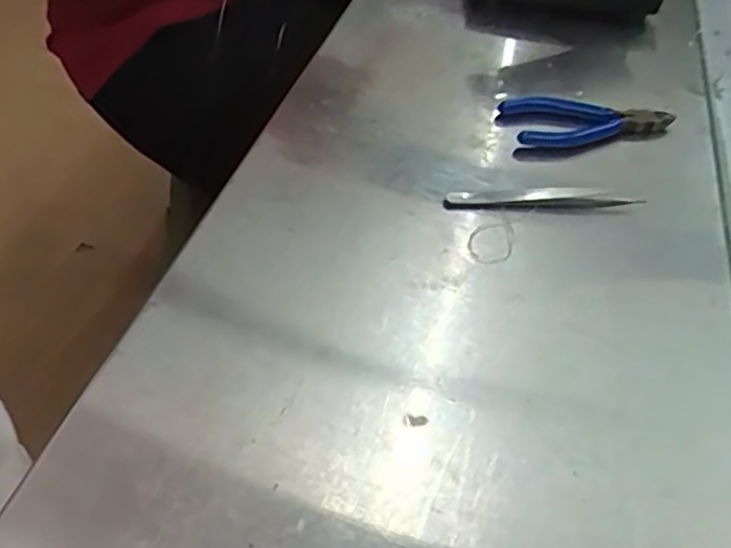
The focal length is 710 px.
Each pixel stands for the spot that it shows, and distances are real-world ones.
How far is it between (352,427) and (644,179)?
28.2 cm

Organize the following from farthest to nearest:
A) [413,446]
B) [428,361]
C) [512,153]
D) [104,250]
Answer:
[104,250], [512,153], [428,361], [413,446]

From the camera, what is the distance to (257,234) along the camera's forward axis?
403mm

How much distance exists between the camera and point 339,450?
0.308 meters

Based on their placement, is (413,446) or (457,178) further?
(457,178)

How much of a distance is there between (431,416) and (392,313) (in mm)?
63

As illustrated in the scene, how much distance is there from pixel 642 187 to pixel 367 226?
19.2 cm

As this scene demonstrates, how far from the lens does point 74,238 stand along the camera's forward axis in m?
1.428

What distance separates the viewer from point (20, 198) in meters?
1.481

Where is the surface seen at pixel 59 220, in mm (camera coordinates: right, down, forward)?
(-628, -110, 1454)

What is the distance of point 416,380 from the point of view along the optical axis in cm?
33.7

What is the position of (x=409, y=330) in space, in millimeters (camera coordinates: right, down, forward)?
(22, 29, 359)

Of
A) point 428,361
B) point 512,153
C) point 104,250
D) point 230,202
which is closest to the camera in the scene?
point 428,361

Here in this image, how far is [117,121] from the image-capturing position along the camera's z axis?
83.0 cm

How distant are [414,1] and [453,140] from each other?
42.7 centimetres

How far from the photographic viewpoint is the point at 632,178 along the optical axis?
48.0 centimetres

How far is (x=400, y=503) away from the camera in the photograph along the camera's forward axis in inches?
11.57

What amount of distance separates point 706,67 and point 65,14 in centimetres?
65.0

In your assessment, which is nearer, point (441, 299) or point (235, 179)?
point (441, 299)

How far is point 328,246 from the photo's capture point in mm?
397

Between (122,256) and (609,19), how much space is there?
1.042m

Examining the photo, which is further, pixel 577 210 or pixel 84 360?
pixel 84 360

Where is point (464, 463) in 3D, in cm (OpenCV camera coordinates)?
(4.3, 8.3, 31.1)
